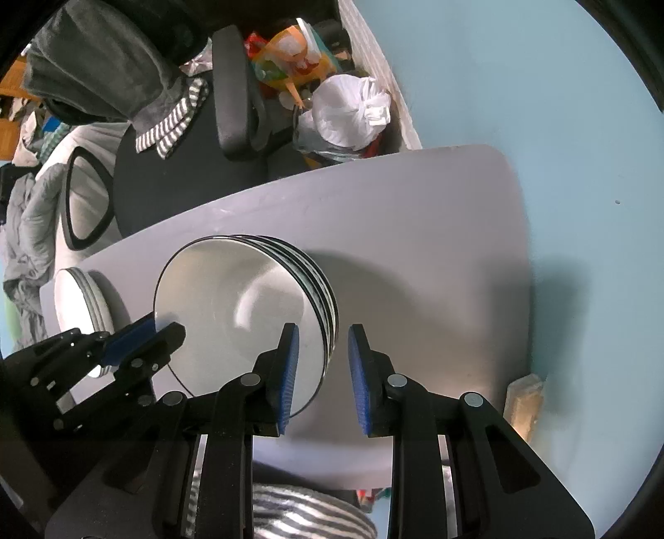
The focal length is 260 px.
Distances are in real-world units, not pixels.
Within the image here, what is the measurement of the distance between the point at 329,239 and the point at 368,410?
15.3cm

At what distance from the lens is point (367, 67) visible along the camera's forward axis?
0.58m

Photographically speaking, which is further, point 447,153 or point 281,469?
point 281,469

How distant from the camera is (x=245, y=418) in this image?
0.228 feet

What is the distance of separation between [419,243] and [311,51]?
613 mm

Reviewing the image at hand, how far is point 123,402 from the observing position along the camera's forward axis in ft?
0.26

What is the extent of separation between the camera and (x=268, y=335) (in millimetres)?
183

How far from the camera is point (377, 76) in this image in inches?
20.68

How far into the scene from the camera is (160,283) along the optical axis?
0.13 m

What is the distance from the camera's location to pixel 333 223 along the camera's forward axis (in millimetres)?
205

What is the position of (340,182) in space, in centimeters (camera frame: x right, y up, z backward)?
(1.6, 7.0, -19.9)

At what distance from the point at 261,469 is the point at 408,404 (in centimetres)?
33.0

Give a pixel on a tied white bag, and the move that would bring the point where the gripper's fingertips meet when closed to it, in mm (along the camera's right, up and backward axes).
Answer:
(349, 112), offset (62, 381, -356)

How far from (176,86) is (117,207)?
349 millimetres

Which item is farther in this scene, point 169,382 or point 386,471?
point 169,382

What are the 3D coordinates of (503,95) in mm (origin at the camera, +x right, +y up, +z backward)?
(152, 145, -133)

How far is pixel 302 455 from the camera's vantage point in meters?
0.25

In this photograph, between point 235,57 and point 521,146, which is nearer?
point 521,146

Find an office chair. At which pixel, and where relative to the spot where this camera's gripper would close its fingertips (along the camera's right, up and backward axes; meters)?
[195,166], offset (-0.262, 0.251, -0.329)
